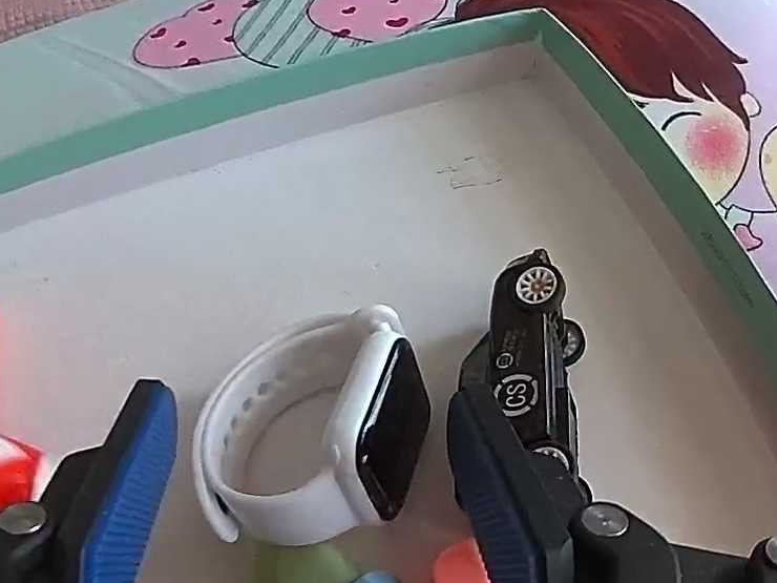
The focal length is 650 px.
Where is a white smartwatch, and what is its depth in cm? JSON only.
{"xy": [360, 354], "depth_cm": 13.7}
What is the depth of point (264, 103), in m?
0.22
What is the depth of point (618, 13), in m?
0.25
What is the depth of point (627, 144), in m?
0.19
